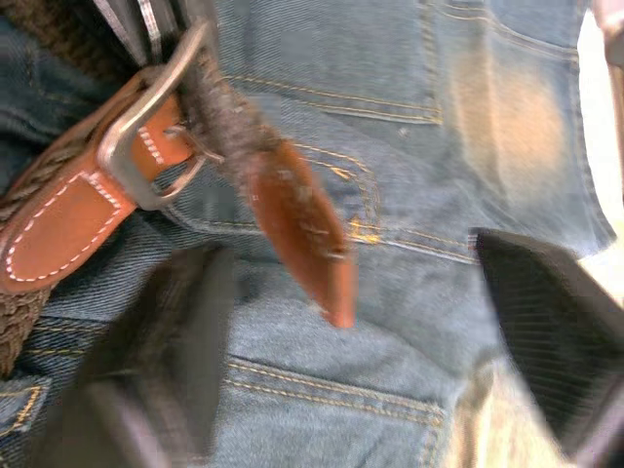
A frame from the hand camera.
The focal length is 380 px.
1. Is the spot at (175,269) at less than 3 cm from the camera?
No
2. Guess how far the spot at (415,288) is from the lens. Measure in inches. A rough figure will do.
8 in
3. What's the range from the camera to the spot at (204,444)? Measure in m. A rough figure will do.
0.07 m
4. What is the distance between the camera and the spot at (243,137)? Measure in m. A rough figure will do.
0.09 m
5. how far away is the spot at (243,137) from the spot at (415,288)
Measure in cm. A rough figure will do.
15 cm
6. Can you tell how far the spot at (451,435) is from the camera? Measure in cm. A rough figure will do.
23 cm
